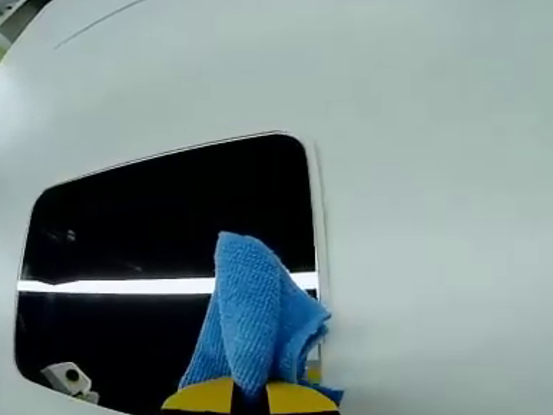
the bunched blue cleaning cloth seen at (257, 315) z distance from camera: 11 cm.
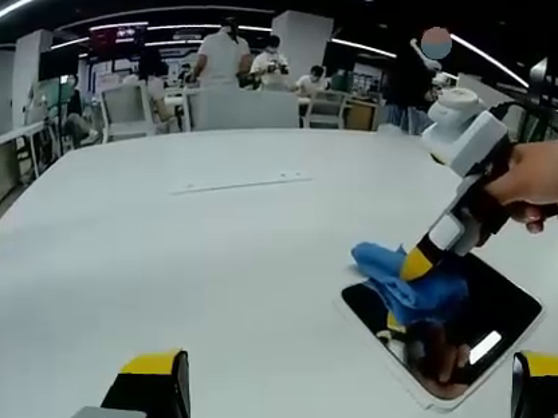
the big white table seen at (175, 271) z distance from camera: 33 cm.
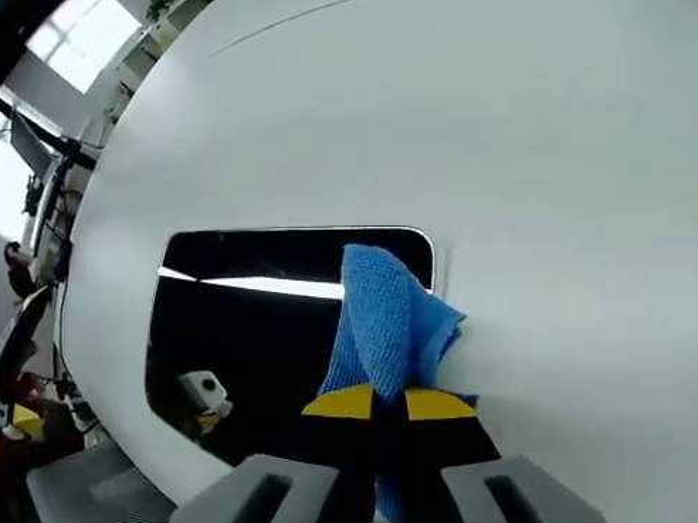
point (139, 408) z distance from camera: 21 cm.
